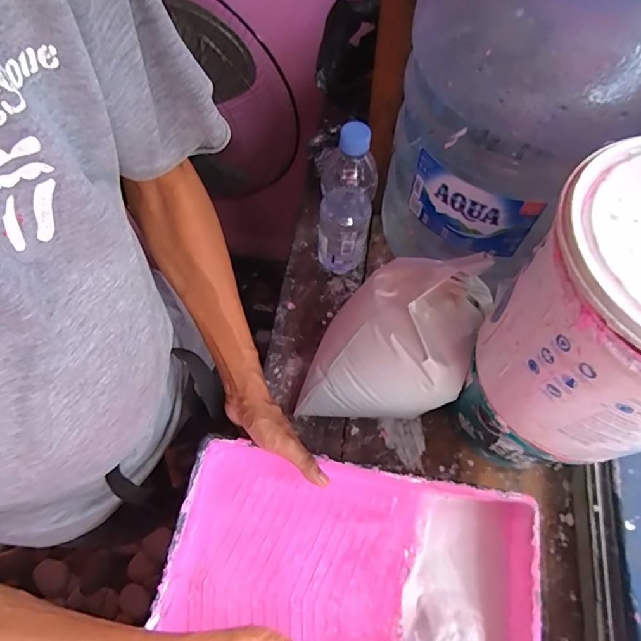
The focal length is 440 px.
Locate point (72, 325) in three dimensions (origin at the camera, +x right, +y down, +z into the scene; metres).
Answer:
(-0.165, 0.003, 0.294)

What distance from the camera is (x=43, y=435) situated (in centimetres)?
28.8

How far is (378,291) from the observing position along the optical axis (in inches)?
20.93

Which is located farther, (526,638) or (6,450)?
(526,638)

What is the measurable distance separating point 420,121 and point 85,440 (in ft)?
1.371

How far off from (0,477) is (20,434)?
3.9cm

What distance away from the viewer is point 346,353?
537 millimetres

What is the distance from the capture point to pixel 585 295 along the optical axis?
0.249 metres

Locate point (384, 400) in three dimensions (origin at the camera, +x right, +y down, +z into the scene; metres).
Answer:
(0.075, 0.095, 0.522)

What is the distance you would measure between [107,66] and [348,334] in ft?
1.195

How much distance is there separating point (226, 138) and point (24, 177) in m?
0.155

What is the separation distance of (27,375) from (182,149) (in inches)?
7.91

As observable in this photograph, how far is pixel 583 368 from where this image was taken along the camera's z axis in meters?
0.277

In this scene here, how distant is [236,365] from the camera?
43.9 centimetres

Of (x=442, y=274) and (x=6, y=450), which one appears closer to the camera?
(x=6, y=450)

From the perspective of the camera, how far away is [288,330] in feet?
2.077

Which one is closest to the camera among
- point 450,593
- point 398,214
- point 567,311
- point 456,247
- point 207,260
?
point 567,311

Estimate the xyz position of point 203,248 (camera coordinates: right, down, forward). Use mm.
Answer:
(-108, -66, 405)

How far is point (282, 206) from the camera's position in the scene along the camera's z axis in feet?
4.510

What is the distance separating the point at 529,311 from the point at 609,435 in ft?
0.343

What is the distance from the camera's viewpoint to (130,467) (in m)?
0.454

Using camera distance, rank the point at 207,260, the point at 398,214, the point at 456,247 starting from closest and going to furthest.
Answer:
the point at 207,260
the point at 456,247
the point at 398,214
